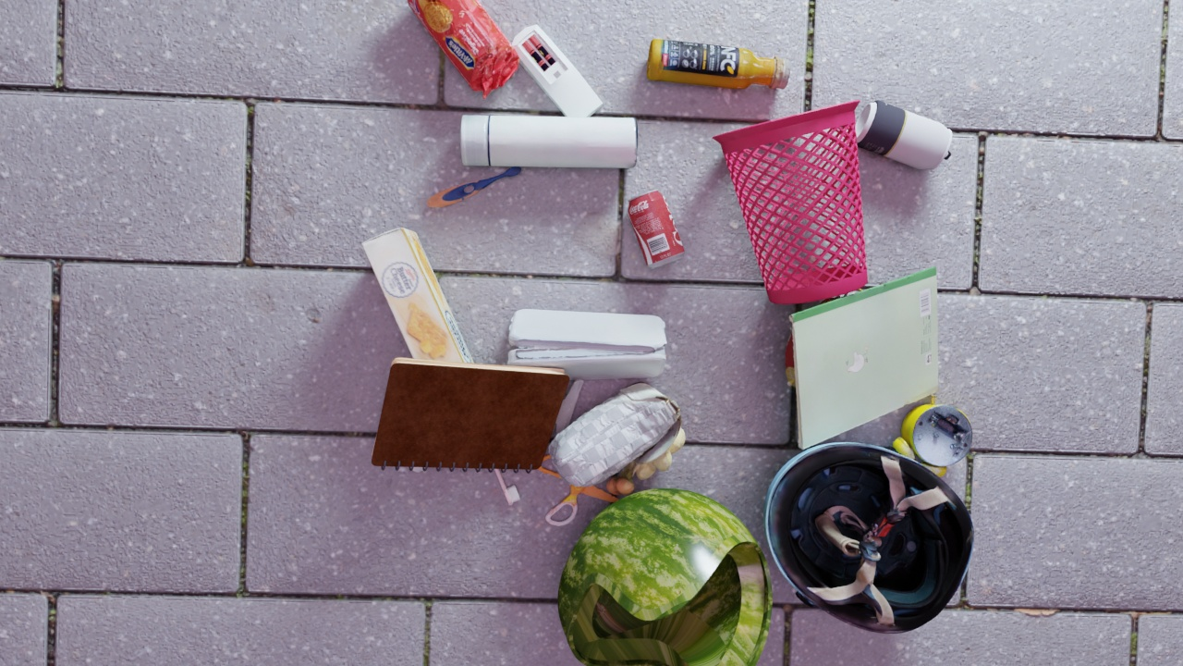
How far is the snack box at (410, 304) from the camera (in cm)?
109.4
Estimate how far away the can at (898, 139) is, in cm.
113.7
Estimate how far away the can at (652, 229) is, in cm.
113.1
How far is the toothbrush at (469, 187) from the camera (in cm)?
113.9
